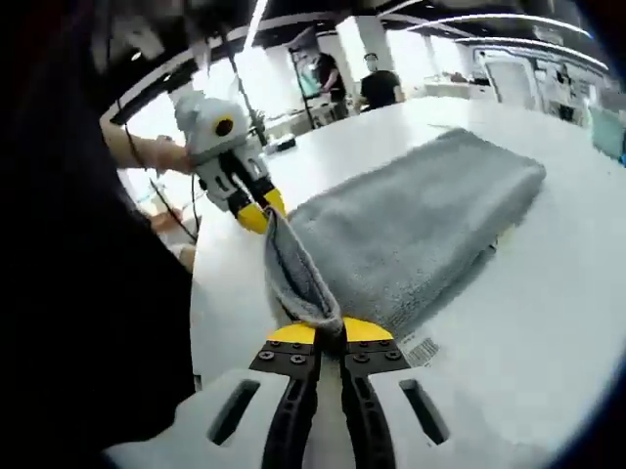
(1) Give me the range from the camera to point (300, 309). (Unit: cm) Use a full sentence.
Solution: Point (300, 309) is at a depth of 11.9 cm.
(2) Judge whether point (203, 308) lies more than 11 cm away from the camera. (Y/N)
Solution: Y
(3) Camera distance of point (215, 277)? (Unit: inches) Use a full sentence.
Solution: Looking through the camera, point (215, 277) is about 8.5 in away.
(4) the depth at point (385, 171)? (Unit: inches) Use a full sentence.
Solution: Point (385, 171) appears at a camera distance of 8.9 in.
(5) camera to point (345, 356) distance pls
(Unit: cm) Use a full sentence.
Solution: Measured from the camera, point (345, 356) is 7.1 cm away.
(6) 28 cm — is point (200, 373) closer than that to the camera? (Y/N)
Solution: Y
